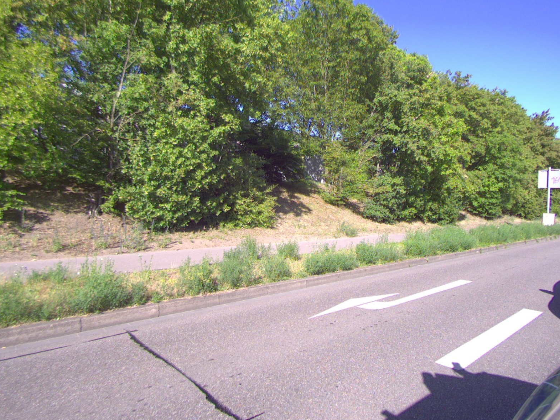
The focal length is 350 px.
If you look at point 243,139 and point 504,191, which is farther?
point 504,191

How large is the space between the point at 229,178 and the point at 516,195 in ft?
99.8

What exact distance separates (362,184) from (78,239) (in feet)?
52.5

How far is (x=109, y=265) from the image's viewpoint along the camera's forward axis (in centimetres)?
682

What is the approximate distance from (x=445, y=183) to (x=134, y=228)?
59.8 feet

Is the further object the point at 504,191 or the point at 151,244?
the point at 504,191

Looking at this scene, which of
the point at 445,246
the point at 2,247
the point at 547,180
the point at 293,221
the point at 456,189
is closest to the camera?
the point at 2,247

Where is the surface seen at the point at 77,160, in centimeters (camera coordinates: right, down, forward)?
(-642, -151, 1100)

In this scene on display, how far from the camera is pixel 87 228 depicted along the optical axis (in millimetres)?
9401

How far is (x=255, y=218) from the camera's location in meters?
13.1

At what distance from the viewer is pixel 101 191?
37.2 ft

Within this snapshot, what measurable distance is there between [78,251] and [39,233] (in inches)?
46.9

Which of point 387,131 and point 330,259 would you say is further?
point 387,131

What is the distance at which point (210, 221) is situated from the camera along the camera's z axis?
38.8 ft

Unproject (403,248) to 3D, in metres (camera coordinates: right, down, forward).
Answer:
(3.41, 1.03, 9.91)

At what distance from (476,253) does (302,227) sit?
619 centimetres

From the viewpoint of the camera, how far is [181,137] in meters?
10.0

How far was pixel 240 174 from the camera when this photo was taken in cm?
1310

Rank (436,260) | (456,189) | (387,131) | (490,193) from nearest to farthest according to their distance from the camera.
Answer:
(436,260)
(387,131)
(456,189)
(490,193)

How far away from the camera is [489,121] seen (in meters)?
27.4

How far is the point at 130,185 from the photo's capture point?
10603 mm

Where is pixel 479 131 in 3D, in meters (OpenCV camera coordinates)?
(16.90, -6.36, 30.41)

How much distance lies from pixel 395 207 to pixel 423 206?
4.05 m
